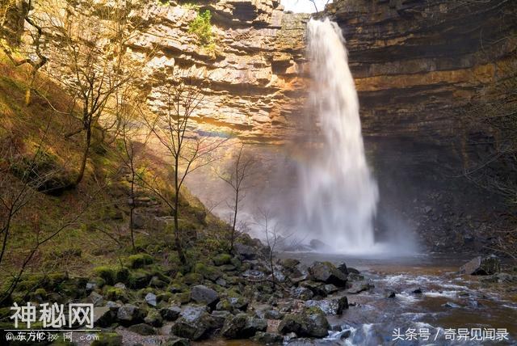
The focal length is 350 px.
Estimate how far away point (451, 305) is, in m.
7.191
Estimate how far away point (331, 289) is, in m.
8.398
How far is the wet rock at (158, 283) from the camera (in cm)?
693.9
